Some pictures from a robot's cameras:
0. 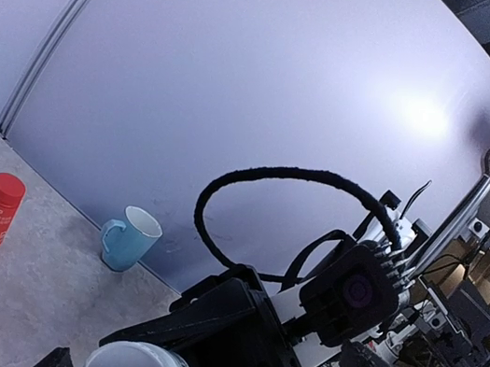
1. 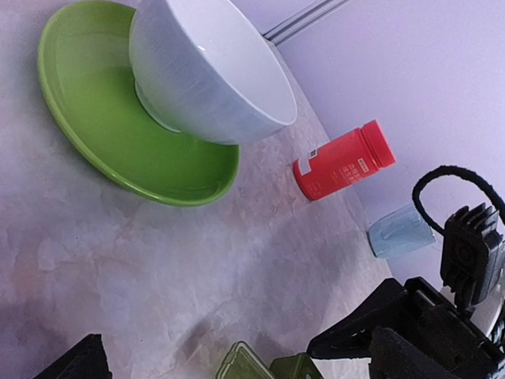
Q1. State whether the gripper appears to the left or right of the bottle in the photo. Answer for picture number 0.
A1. right

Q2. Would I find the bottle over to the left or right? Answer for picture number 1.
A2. right

